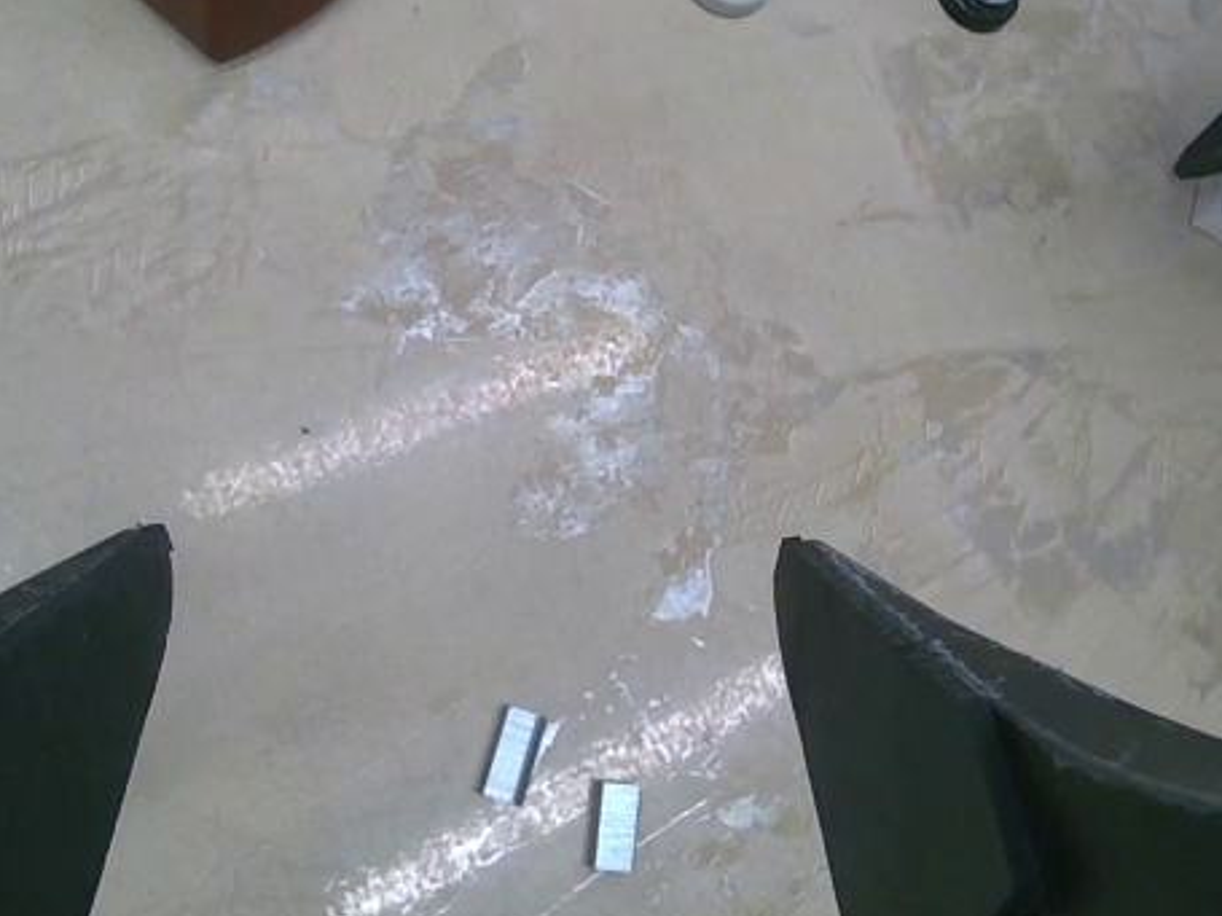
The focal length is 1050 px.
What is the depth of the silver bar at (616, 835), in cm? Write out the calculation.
True span ≈ 2.6 cm
Edges: (613, 872), (621, 781)
Span in the image = sqrt((621 - 613)^2 + (872 - 781)^2) = 91 px
Depth = focal length * true span / span in the image = 1050 * 2.6 / 91 = 30.0 cm
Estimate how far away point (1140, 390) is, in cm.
40.8
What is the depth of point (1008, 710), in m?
0.09
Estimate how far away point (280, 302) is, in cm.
32.5
